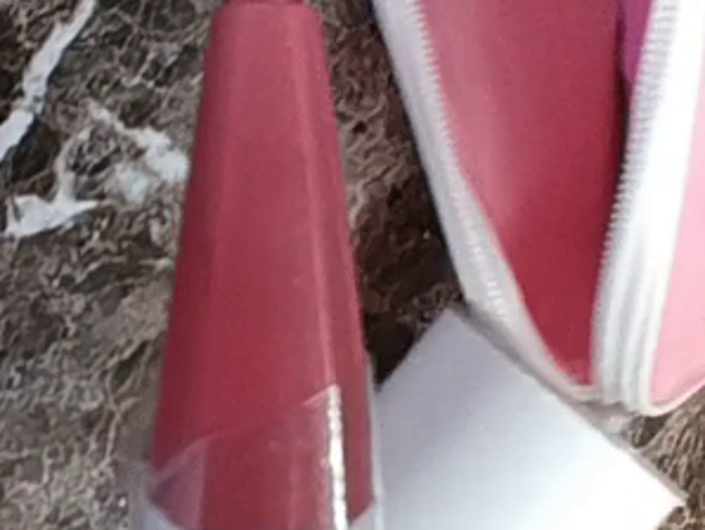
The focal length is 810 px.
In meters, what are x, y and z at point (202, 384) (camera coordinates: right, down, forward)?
(-0.013, 0.010, 0.069)

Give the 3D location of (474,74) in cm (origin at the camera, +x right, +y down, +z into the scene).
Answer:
(2.4, -3.7, 15.5)

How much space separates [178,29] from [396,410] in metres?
0.09

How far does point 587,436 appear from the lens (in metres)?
0.14

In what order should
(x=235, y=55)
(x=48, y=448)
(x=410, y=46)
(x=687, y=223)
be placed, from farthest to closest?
(x=48, y=448)
(x=410, y=46)
(x=687, y=223)
(x=235, y=55)

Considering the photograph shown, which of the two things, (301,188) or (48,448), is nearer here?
(301,188)

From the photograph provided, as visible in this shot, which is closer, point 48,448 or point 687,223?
point 687,223

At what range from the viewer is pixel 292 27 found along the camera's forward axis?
0.223 ft

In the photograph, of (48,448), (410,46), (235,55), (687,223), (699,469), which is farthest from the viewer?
(699,469)

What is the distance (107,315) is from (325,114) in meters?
0.12

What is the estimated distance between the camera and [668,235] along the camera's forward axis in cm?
11.8

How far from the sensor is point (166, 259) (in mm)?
174

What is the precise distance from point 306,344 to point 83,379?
122mm

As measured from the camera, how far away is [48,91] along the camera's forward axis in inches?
6.30

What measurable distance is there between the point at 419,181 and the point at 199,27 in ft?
0.20

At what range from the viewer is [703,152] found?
118 mm

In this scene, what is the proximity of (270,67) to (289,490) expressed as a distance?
0.04 metres

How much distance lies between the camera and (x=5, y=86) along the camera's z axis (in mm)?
158

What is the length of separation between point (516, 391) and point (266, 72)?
0.291ft

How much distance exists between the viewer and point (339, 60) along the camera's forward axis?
173mm

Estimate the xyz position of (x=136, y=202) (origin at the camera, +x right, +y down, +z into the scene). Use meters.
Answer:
(-0.046, -0.014, 0.170)

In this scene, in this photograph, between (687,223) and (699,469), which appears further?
(699,469)

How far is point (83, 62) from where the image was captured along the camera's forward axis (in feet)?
0.53
